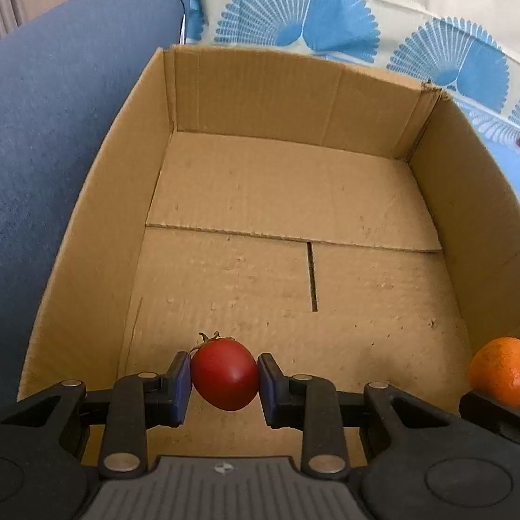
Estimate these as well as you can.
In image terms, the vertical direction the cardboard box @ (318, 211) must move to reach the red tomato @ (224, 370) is down.
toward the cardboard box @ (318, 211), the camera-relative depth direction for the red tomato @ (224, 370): farther
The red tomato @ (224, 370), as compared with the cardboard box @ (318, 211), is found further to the left in the image.
